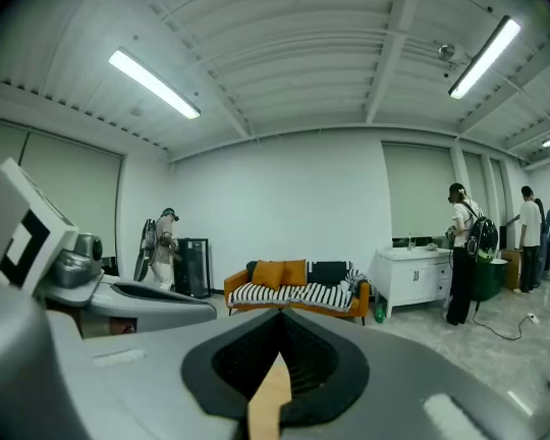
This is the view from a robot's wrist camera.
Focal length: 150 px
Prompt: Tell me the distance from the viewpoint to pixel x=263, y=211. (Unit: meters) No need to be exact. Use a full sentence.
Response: The camera is separated from pixel x=263, y=211 by 2.35 m.

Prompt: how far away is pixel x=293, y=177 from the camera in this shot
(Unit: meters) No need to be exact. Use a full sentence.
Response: Relative to the camera, pixel x=293, y=177 sits at a depth of 2.26 m.

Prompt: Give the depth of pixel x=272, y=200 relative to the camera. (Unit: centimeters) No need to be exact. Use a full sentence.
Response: In this image, the depth of pixel x=272, y=200 is roughly 232 cm.

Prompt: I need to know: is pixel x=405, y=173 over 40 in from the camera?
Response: Yes

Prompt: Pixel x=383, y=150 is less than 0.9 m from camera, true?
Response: No

